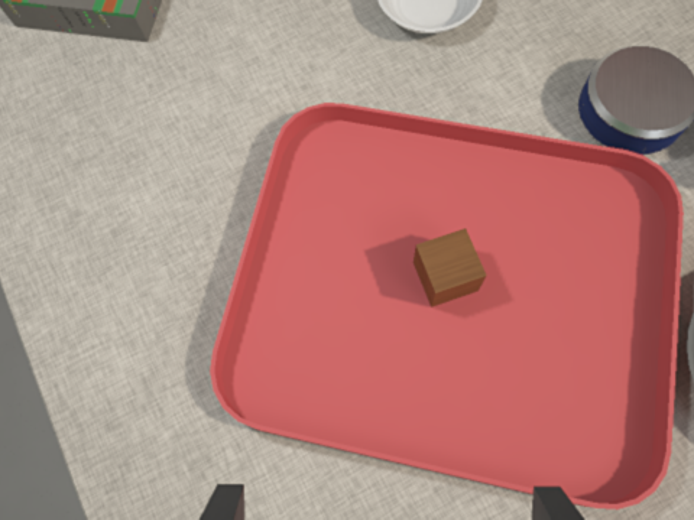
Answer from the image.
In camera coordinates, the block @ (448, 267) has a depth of 16.8 inches.
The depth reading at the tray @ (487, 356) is 17.4 inches.
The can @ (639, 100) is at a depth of 18.5 inches.
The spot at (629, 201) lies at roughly 18.8 inches from the camera.
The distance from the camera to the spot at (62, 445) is 17.3 inches.
